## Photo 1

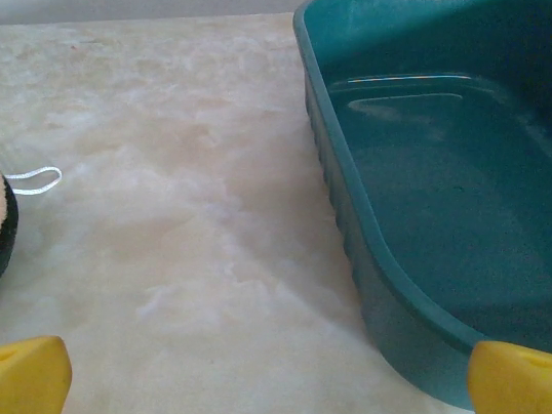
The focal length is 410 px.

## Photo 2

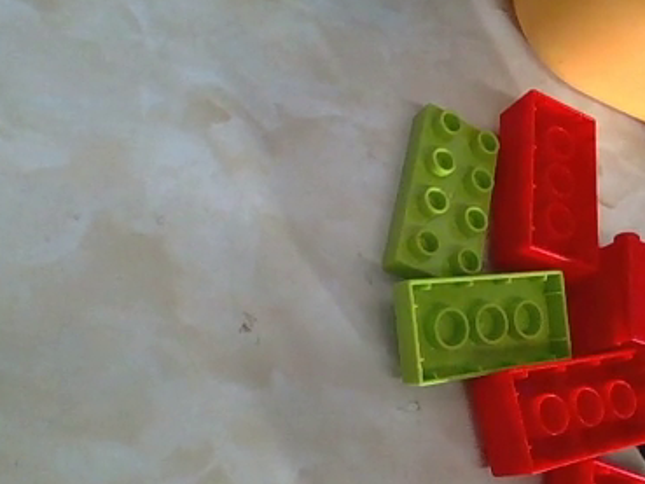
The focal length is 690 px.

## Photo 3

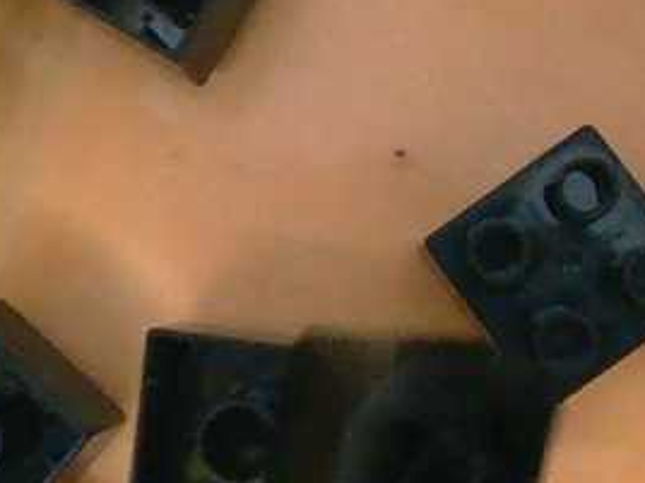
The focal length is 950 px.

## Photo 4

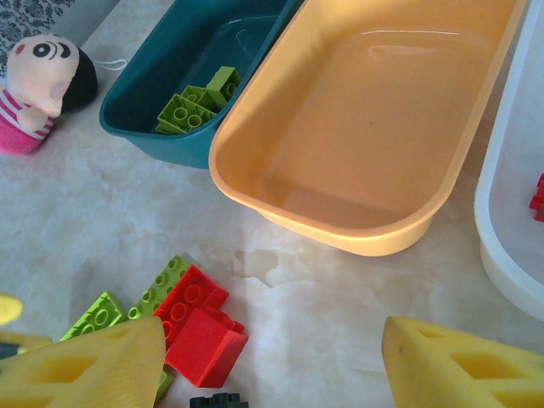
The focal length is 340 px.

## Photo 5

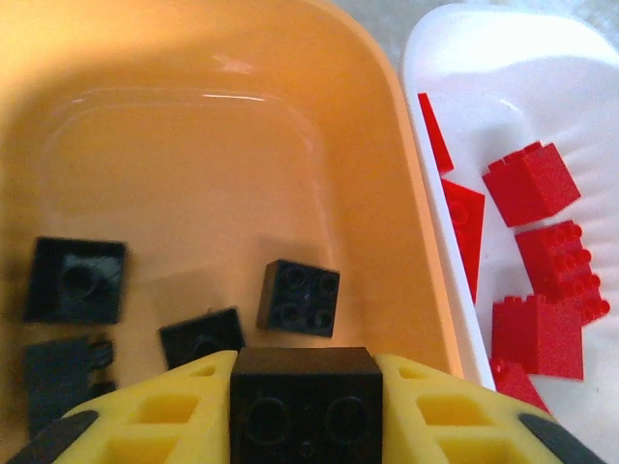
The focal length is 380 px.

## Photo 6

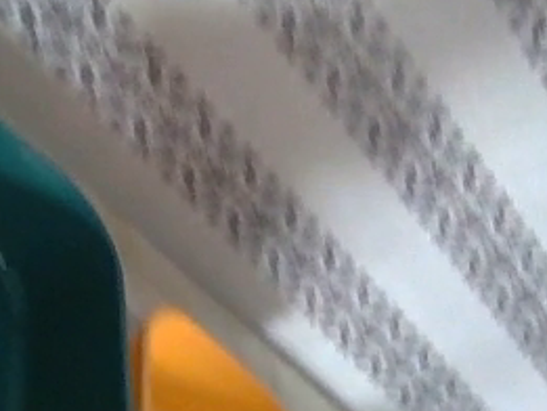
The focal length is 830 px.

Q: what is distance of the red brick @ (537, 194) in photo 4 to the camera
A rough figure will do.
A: 19 centimeters
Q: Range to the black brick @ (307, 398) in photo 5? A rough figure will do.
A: 8 centimeters
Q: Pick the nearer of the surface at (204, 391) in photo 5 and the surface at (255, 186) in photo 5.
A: the surface at (204, 391) in photo 5
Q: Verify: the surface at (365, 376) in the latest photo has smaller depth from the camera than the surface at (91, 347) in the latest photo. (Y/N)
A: N
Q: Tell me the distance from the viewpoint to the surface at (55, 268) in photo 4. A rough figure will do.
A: 34 centimeters
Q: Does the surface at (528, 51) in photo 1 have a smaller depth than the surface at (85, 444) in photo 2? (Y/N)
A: N
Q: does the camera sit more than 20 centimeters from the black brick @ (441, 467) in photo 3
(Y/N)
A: N
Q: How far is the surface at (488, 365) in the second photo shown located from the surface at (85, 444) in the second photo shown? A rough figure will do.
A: 12 centimeters
